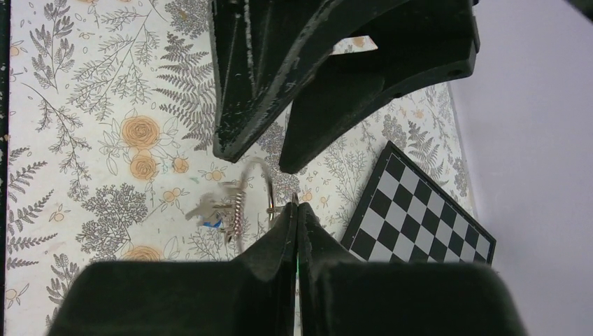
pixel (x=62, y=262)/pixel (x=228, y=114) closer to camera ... pixel (x=228, y=114)
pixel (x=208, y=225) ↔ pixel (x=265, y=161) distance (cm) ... 11.3
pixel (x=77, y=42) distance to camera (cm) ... 33.1
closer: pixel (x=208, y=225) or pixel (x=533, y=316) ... pixel (x=208, y=225)
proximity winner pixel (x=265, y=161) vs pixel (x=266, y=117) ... pixel (x=266, y=117)
